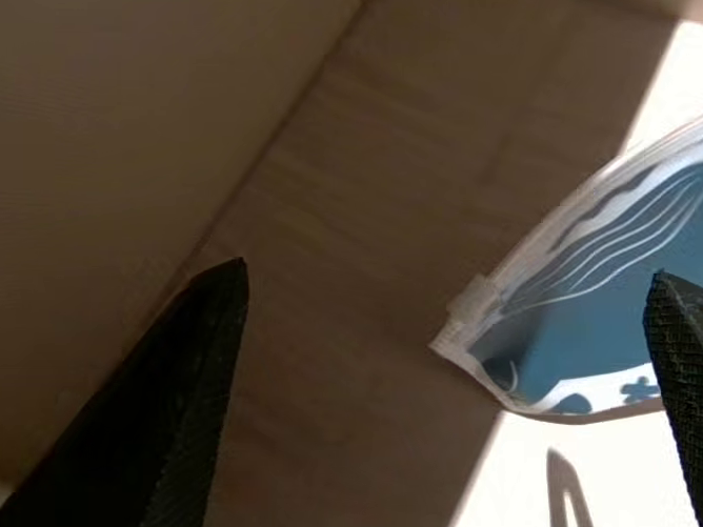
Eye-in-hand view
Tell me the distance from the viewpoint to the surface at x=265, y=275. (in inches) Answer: 11.4 in.
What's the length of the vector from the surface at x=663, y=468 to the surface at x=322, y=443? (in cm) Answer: 12.0 cm.
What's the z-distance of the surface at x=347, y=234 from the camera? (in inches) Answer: 11.6 in.
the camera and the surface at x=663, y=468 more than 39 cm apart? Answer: No.
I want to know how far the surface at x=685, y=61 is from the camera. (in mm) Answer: 309 mm.
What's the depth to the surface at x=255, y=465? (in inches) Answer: 9.9 in.
